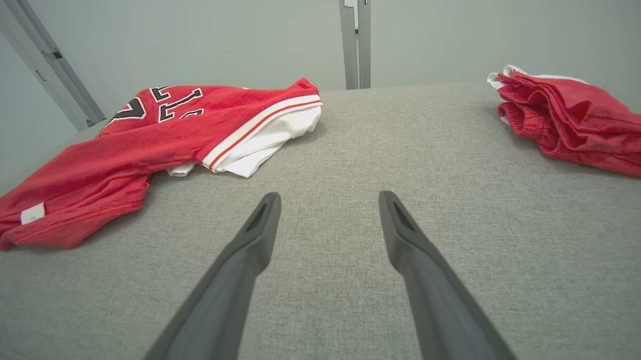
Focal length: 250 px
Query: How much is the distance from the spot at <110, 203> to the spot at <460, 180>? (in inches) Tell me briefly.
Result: Somewhere around 14 inches.
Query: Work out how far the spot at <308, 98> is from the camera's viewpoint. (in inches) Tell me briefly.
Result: 12 inches or so.
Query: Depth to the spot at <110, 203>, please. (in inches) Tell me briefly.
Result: Maybe 10 inches.
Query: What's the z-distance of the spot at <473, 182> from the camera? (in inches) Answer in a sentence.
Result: I'd estimate 9 inches.
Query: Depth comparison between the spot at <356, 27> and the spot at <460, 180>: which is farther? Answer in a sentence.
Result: That's the spot at <356, 27>.
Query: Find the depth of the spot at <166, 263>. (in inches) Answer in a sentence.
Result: I'd estimate 9 inches.
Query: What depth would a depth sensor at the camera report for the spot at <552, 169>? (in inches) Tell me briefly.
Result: Close to 9 inches.
